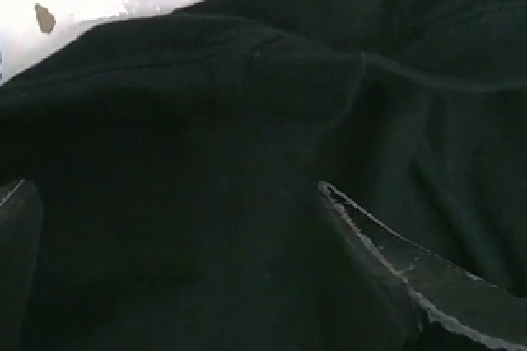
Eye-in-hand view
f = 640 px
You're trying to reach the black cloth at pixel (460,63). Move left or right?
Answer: Pretty sure it's right.
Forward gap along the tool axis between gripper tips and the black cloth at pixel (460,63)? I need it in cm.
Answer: Estimated 5.9 centimeters.
